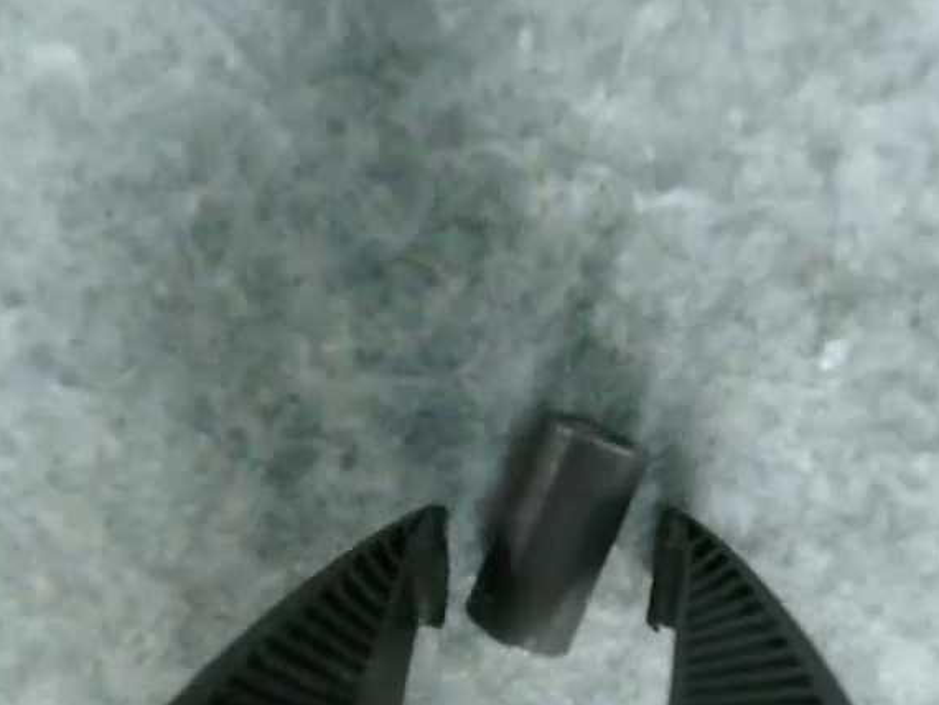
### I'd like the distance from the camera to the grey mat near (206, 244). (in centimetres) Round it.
That's 13 centimetres.

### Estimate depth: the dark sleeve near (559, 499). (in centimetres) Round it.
About 11 centimetres.

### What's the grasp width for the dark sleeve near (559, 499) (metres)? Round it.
The dark sleeve near (559, 499): about 0.02 metres.

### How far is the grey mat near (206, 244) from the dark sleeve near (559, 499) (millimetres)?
Somewhere around 75 millimetres.

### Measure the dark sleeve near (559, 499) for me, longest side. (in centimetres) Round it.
Roughly 4 centimetres.

